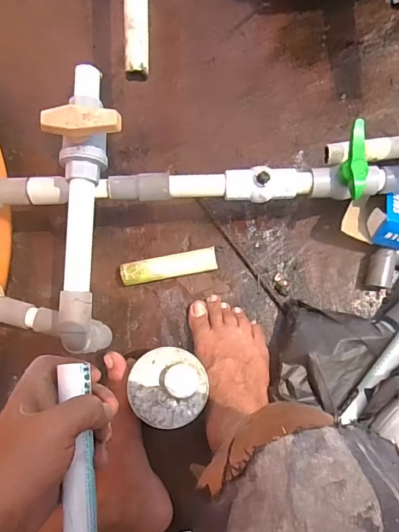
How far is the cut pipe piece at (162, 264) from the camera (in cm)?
62.4
